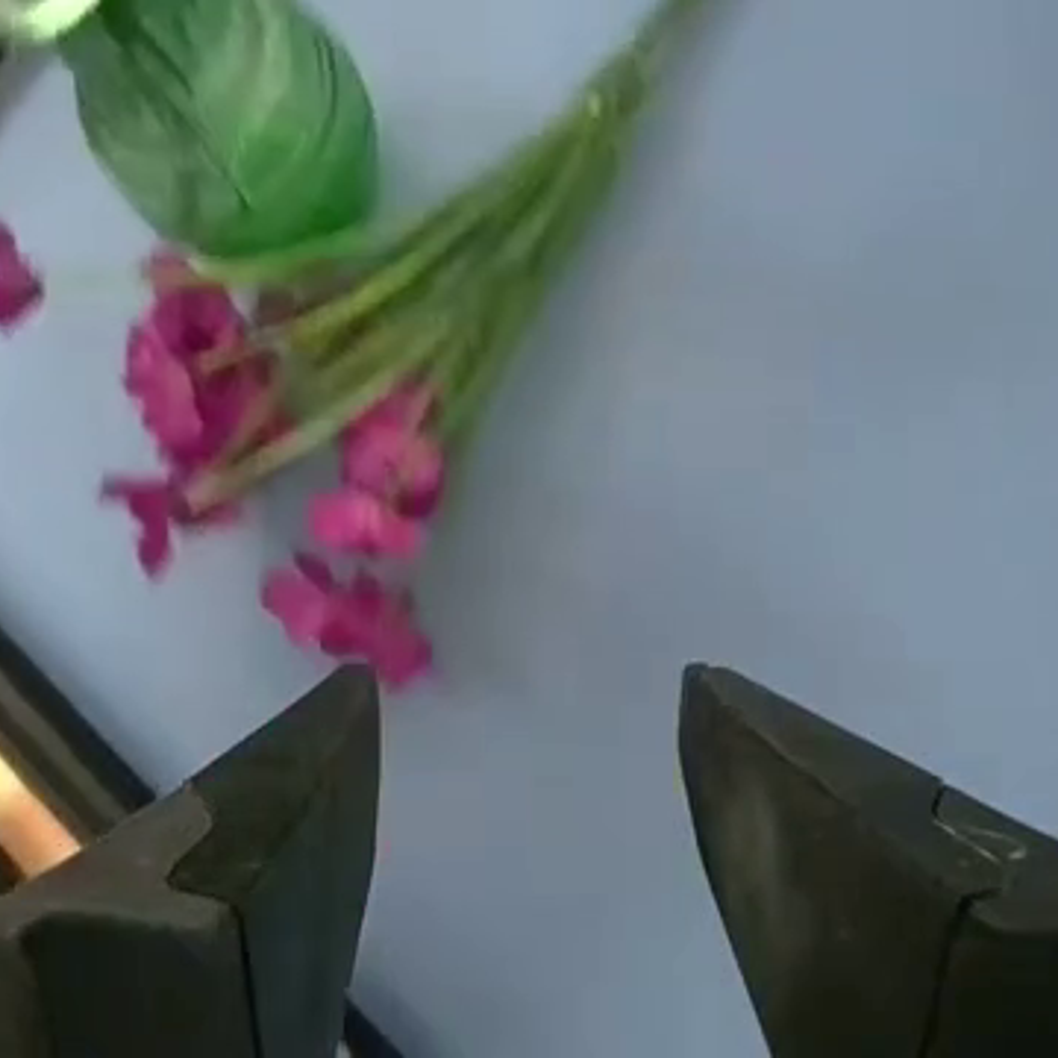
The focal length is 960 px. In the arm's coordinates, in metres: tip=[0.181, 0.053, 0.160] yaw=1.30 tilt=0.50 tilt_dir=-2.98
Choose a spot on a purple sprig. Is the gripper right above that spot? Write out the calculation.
Purple sprig: pixel (377, 521)
Going straight down, the gripper lands at: (618, 663)
Gap right in the image ≈ -0.063 m
Gap up in the image ≈ 0.040 m
Image right, in the arm's axes = (cos(yaw), sin(yaw)) = (cos(1.30), sin(1.30)) = (0.267, 0.964)
Image up, in the arm's axes = (-sin(yaw), cos(yaw)) = (-0.964, 0.267)
Move = gap right × image right + gap up × image up = -0.063 × (0.267, 0.964) + 0.040 × (-0.964, 0.267) = (-0.055, -0.050) m
Goal = tip + move = (0.181, 0.053) + (-0.055, -0.050) = (0.126, 0.003) m
Length of the move = √((-0.055)² + (-0.050)²) = 0.074 m
Lined up (within 0.02 m)? 0.074 ≥ 0.02, so no
